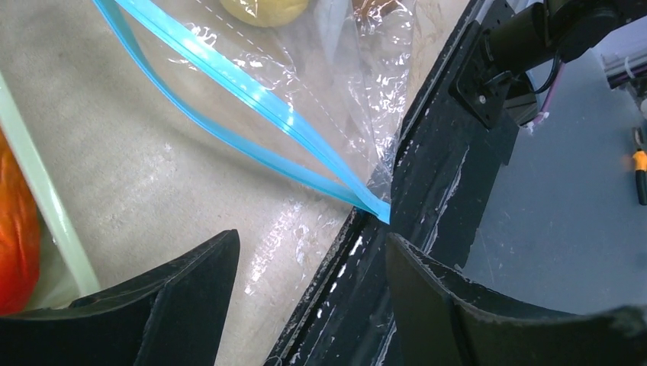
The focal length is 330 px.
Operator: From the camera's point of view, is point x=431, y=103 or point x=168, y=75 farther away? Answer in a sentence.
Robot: Given point x=168, y=75 and point x=431, y=103, the farther one from the lens is point x=431, y=103.
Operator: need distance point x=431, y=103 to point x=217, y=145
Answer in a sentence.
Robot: The real-world distance between point x=431, y=103 and point x=217, y=145 is approximately 221 mm.
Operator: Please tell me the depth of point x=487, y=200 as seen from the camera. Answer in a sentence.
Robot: The camera depth at point x=487, y=200 is 343 mm.
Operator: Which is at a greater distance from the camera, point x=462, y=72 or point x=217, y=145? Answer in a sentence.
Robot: Checking point x=462, y=72 against point x=217, y=145, the farther from the camera turns out to be point x=462, y=72.
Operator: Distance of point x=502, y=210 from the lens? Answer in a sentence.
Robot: The z-distance from the camera to point x=502, y=210 is 355 mm.
